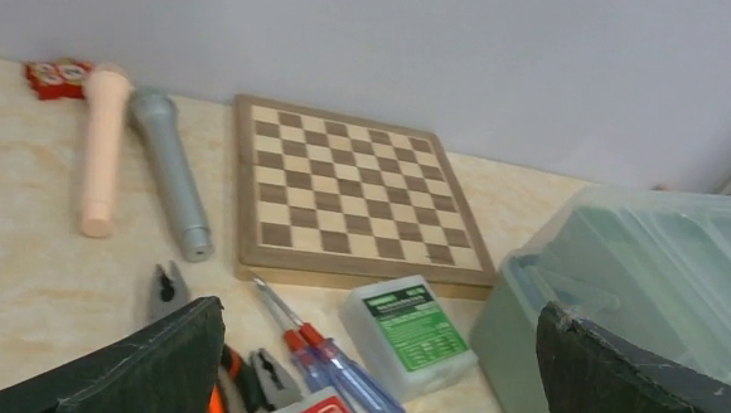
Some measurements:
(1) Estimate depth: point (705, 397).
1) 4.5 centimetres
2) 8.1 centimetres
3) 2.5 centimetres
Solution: 2)
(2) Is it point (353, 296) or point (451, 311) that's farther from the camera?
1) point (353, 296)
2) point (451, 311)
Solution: 2)
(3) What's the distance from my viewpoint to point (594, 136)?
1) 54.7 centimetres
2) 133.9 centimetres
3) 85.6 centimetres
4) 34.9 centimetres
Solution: 3)
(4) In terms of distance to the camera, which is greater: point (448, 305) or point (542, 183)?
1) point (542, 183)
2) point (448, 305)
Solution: 1)
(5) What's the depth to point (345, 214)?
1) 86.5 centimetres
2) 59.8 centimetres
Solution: 2)
